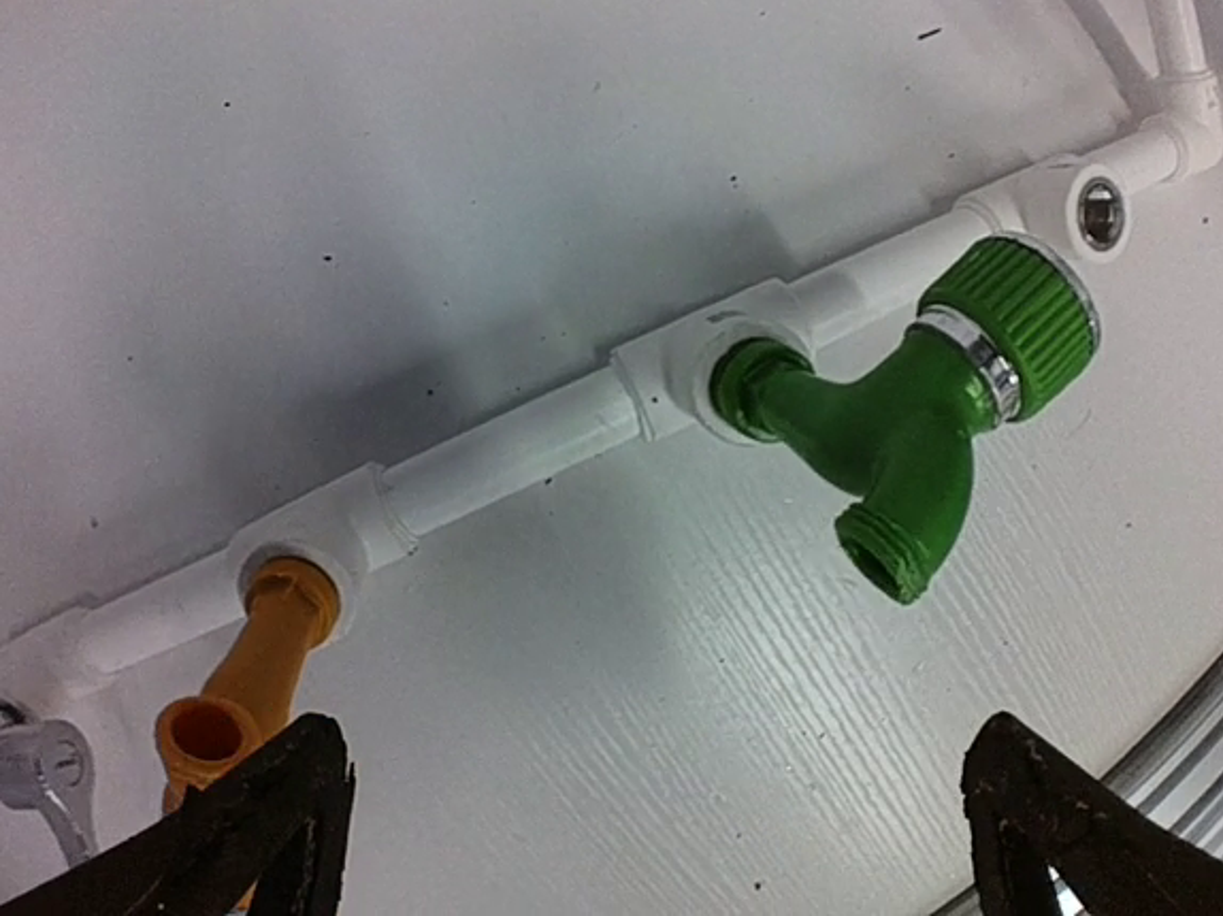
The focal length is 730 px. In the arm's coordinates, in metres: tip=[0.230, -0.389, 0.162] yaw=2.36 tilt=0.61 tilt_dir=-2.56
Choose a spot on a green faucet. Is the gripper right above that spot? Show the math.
Green faucet: at (1002, 335)
Where the gripper would land: (604, 602)
Offset right in the picture ≈ 0.072 m
Offset up in the picture ≈ 0.069 m
Picture right, in the arm's axes = (cos(yaw), sin(yaw)) = (cos(2.36), sin(2.36)) = (-0.710, 0.704)
Picture up, in the arm's axes = (-sin(yaw), cos(yaw)) = (-0.704, -0.710)
Move = offset right × picture right + offset up × picture up = 0.072 × (-0.710, 0.704) + 0.069 × (-0.704, -0.710) = (-0.100, 0.002) m
Target = tip + move = (0.230, -0.389) + (-0.100, 0.002) = (0.130, -0.387) m
Length of the move = √((-0.100)² + 0.002²) = 0.100 m
Lined up (within 0.02 m)? 0.100 ≥ 0.02, so no
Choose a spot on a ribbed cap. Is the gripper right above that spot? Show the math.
Ribbed cap: at (1010, 286)
Where the gripper would land: (604, 602)
Offset right in the picture ≈ 0.076 m
Offset up in the picture ≈ 0.080 m
Picture right, in the arm's axes = (cos(yaw), sin(yaw)) = (cos(2.36), sin(2.36)) = (-0.710, 0.704)
Picture up, in the arm's axes = (-sin(yaw), cos(yaw)) = (-0.704, -0.710)
Move = offset right × picture right + offset up × picture up = 0.076 × (-0.710, 0.704) + 0.080 × (-0.704, -0.710) = (-0.110, -0.003) m
Target = tip + move = (0.230, -0.389) + (-0.110, -0.003) = (0.120, -0.392) m
Length of the move = √((-0.110)² + (-0.003)²) = 0.110 m
Lined up (within 0.02 m)? 0.110 ≥ 0.02, so no
